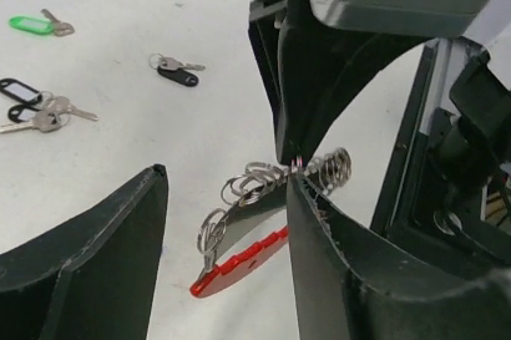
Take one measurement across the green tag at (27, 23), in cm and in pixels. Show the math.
Real size ≈ 4.9 cm
Edges: (9, 20), (53, 29)
Size in the image = √((53 − 9)² + (29 − 20)²) = 45 px
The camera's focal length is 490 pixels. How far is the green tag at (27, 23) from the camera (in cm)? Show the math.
Depth = focal length × real size ÷ size in the image = 490 × 4.9 ÷ 45 = 53.4 cm
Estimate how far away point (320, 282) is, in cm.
8.4
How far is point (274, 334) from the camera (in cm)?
37.2
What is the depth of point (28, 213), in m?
0.39
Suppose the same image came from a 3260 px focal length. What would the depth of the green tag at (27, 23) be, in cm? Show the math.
Depth = focal length × real size ÷ size in the image = 3260 × 4.9 ÷ 45 = 355.0 cm
